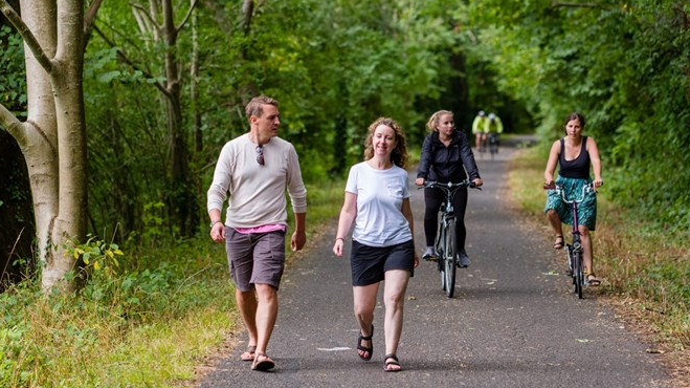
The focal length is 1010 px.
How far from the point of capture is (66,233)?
32.0 feet

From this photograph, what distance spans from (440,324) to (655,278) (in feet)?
10.4

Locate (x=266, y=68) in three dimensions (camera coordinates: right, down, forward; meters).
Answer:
(-1.51, -2.41, 19.50)

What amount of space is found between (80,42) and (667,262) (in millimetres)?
7447

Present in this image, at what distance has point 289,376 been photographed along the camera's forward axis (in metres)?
7.31

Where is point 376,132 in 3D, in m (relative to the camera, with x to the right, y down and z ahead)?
(0.23, -0.45, 7.38)

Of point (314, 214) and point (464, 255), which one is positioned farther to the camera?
point (314, 214)

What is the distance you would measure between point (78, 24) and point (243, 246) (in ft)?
11.0

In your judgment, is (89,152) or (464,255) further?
(89,152)

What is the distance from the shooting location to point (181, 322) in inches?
367

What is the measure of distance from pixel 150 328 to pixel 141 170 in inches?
285

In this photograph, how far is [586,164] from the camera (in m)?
10.7

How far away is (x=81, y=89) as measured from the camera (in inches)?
382

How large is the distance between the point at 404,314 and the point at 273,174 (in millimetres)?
2967

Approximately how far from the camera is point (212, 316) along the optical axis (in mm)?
9507

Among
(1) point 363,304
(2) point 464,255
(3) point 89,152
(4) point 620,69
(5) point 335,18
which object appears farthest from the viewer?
(5) point 335,18

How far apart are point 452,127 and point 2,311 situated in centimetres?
498

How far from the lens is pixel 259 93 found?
2028 centimetres

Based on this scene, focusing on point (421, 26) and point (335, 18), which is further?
point (421, 26)

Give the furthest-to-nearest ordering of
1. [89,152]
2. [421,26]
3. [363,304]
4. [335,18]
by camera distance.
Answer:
[421,26] > [335,18] > [89,152] > [363,304]

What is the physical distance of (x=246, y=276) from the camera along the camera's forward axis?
24.8ft

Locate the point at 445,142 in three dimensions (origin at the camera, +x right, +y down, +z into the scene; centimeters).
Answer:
(112, -58, 1120)

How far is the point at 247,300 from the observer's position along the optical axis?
25.3 ft
